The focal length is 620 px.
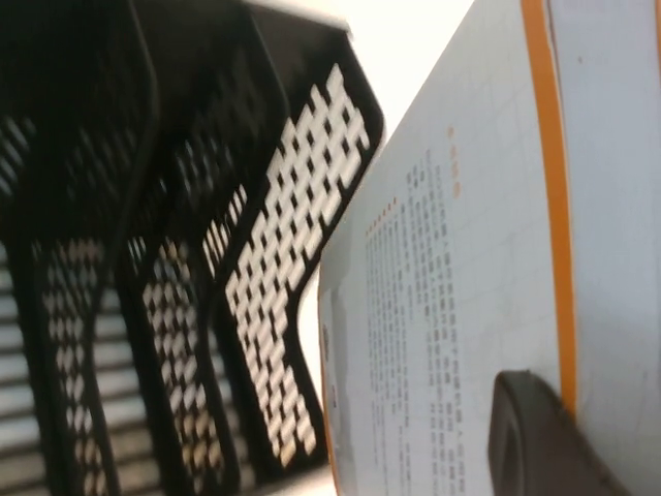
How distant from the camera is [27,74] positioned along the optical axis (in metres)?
0.394

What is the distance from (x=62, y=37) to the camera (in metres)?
0.375

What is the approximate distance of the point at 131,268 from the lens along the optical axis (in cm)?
54.5

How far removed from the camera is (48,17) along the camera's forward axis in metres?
0.364

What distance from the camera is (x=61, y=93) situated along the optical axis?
1.311ft

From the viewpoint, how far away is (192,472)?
472 mm

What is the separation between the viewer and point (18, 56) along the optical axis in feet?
1.256

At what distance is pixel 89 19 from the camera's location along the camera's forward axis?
0.366 meters

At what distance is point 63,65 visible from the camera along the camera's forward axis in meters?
0.387
